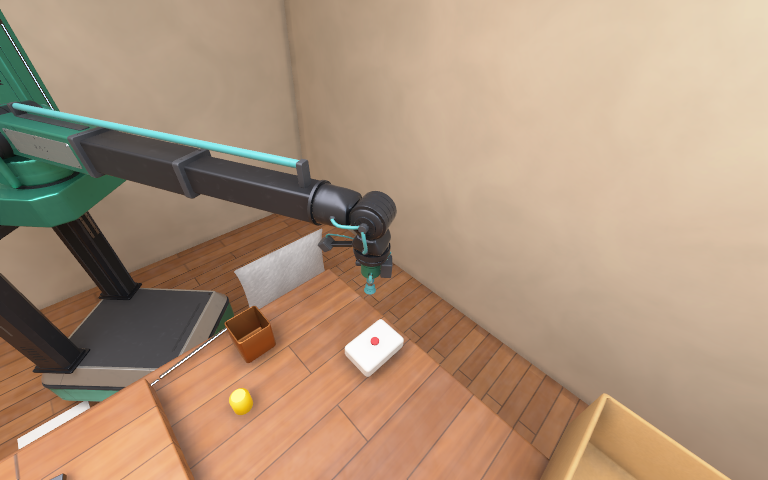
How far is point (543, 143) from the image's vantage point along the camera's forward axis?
1.11m

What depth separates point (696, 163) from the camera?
854 mm

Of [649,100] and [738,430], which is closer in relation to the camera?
[649,100]

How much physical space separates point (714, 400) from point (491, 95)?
51.30 inches

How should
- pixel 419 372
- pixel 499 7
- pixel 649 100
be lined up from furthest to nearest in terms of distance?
pixel 499 7 → pixel 649 100 → pixel 419 372

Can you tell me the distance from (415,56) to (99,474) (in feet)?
5.07

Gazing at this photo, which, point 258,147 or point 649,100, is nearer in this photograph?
point 649,100

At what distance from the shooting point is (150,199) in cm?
178.7

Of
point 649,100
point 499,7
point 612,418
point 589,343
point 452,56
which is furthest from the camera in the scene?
point 589,343

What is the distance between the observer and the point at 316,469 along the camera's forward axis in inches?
24.02

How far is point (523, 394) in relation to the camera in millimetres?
1473

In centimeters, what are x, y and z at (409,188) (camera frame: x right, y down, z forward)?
(13.7, -27.6, 169.1)

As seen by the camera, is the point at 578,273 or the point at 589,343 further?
the point at 589,343

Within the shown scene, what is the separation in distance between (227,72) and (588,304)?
2.11 meters

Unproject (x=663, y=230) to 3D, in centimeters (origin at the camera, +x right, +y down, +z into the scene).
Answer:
(86.0, -2.9, 97.0)

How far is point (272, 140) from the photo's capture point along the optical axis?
7.016 feet

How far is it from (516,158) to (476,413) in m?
0.91

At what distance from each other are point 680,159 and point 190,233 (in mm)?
2396

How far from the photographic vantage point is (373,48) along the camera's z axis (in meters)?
1.47

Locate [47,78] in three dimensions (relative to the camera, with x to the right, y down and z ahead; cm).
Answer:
(-138.4, -66.4, 129.7)

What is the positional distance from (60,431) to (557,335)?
1610mm

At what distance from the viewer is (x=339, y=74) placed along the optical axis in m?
1.70

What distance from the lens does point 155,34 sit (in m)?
1.46
